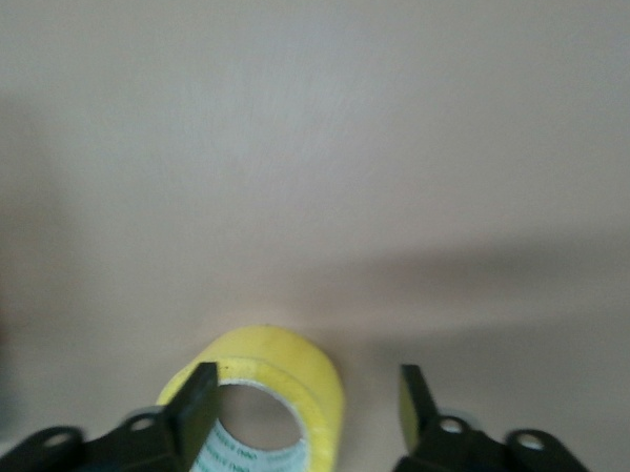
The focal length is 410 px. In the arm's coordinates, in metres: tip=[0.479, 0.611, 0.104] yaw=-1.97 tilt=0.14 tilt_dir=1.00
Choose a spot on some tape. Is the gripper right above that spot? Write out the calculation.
Tape: at (265, 357)
Going straight down, the gripper lands at: (340, 317)
Error right in the image ≈ -0.029 m
Error up in the image ≈ -0.001 m
Image right, in the arm's axes = (cos(yaw), sin(yaw)) = (cos(-1.97), sin(-1.97)) = (-0.389, -0.921)
Image up, in the arm's axes = (-sin(yaw), cos(yaw)) = (0.921, -0.389)
Move = error right × image right + error up × image up = -0.029 × (-0.389, -0.921) + (-0.001) × (0.921, -0.389) = (0.010, 0.027) m
New position = tip + move = (0.479, 0.611) + (0.010, 0.027) = (0.489, 0.638) m
Distance to move = √(0.010² + 0.027²) = 0.029 m
Lined up (within 0.02 m)? 0.029 ≥ 0.02, so no
